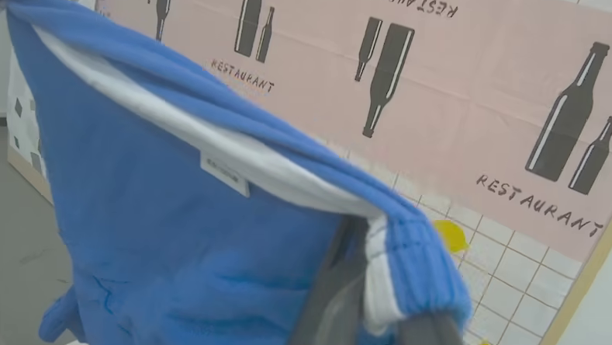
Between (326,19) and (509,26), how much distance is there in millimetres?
303

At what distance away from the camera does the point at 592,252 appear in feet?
1.491

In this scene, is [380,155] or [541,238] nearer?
[541,238]

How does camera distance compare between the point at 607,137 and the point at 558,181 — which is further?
the point at 558,181

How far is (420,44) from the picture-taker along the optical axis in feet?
1.858

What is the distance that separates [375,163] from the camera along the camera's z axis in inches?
25.13

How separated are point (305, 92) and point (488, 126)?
1.085ft

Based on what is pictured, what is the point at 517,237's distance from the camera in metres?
0.510

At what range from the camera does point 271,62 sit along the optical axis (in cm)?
74.5

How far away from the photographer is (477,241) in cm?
54.6

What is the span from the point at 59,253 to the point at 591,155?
1.321 metres

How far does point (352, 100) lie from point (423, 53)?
0.470 feet

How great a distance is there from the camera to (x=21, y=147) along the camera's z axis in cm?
149.0

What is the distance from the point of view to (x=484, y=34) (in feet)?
1.668

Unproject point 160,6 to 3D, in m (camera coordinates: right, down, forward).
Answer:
(-0.325, -0.377, 0.921)

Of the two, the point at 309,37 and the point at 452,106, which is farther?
the point at 309,37

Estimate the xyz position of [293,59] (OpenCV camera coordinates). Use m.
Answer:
(-0.021, -0.207, 0.715)
